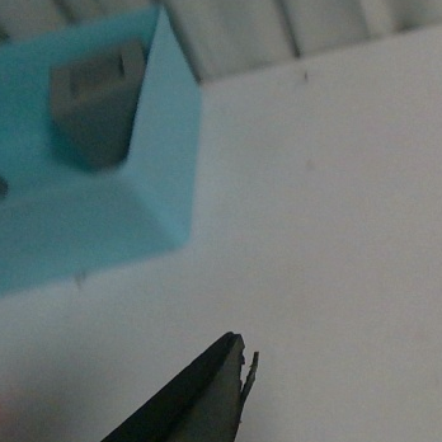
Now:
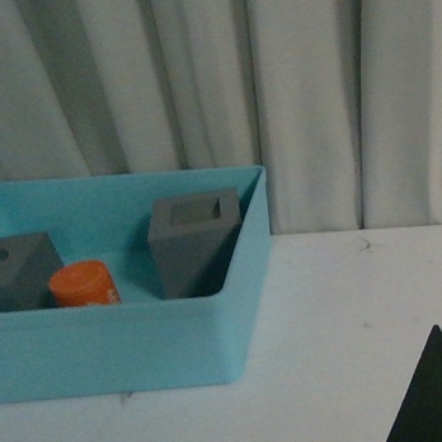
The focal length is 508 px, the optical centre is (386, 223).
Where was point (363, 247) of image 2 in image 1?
[301, 77]
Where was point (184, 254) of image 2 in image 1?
[97, 124]
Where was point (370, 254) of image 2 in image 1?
[308, 85]
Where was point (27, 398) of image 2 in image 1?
out of view
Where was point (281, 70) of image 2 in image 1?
out of view
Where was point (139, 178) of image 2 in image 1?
[24, 46]
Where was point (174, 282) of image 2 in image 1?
[99, 155]
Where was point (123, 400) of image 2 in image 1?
[79, 282]
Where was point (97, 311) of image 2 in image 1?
[2, 206]
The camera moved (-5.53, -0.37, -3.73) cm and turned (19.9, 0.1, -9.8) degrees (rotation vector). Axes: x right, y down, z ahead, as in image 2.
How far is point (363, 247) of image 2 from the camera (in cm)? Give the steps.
Match in image 1: (301, 77)
Lens distortion: small
Without the rotation = (301, 77) rotated by (-19.9, -0.1, 9.8) degrees = (314, 245)
Shift in x = 314 - 363 = -49 px
Pixels from centre = 314 - 386 = -72 px
Depth = (focal length * move right - pixels from centre * move ahead) / shift = (508 * (-5.53) - (-72) * (-3.73)) / (-49) = (-2809.24 - 268.56) / (-49) = -3077.8 / (-49) = 62.8 cm
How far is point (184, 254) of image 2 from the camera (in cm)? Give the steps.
Match in image 1: (97, 124)
Lens distortion: small
Without the rotation = (97, 124) rotated by (-19.9, -0.1, 9.8) degrees = (108, 254)
Shift in x = 108 - 184 = -76 px
Pixels from centre = 108 - 386 = -278 px
Depth = (focal length * move right - pixels from centre * move ahead) / shift = (508 * (-5.53) - (-278) * (-3.73)) / (-76) = (-2809.24 - 1036.94) / (-76) = -3846.18 / (-76) = 50.6 cm
